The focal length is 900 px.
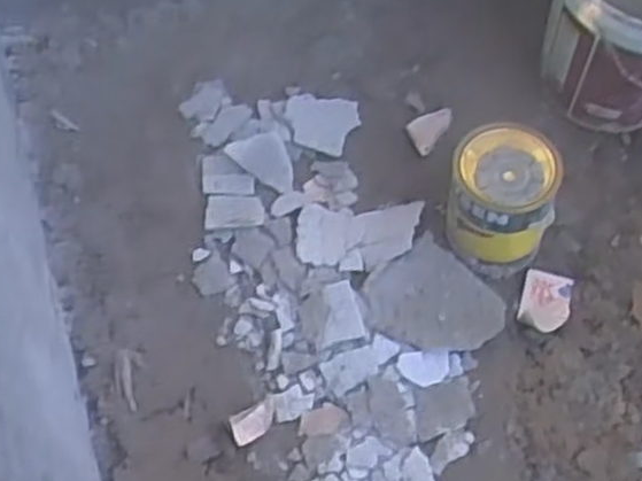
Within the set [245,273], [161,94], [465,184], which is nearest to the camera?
[465,184]

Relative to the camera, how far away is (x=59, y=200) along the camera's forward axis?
1467mm

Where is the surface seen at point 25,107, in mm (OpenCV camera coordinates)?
(-476, -217, 1507)

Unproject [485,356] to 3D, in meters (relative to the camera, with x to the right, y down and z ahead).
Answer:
(0.245, 0.173, 1.321)

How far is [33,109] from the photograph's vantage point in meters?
1.512

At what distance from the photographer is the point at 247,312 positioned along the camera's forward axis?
1.370 m

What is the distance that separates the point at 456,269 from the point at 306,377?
0.288 m

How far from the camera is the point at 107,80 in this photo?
1559 millimetres

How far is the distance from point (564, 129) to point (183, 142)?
2.059 feet

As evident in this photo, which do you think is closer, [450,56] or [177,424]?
[177,424]

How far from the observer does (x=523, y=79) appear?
59.56 inches

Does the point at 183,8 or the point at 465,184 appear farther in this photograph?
the point at 183,8

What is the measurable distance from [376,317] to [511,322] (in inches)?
8.23

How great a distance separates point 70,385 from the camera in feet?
4.255

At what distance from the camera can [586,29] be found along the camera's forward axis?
126.7 cm

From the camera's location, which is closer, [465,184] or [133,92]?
[465,184]

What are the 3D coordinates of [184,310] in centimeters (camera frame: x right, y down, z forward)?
(-20.6, 10.6, 138.6)

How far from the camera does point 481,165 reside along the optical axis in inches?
49.36

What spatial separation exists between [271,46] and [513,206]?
57.0cm

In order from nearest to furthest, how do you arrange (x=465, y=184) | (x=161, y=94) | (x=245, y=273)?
(x=465, y=184)
(x=245, y=273)
(x=161, y=94)

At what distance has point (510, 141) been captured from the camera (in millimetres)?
1249

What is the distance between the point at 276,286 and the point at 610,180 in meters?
0.570

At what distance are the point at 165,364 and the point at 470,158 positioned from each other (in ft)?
1.773
